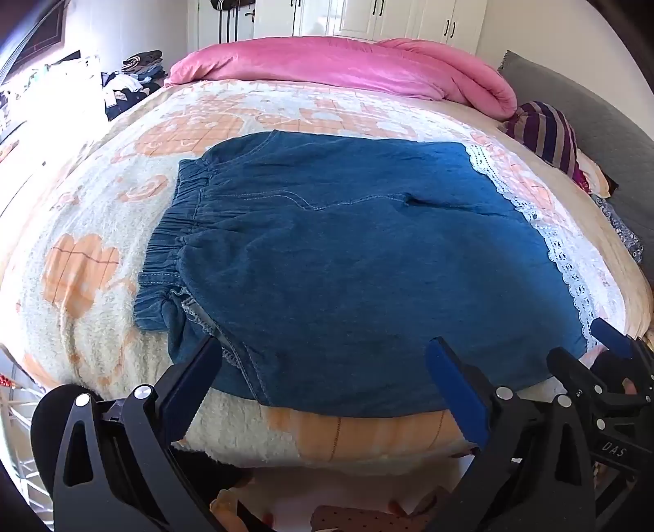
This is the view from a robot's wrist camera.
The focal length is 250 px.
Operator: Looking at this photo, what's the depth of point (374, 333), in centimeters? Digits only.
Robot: 15.7
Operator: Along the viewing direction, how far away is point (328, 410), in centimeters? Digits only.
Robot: 13.1
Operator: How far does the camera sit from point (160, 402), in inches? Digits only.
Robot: 2.3
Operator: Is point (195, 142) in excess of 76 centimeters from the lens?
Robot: nope
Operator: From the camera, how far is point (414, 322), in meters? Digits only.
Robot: 0.164
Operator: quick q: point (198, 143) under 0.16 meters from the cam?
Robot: nope
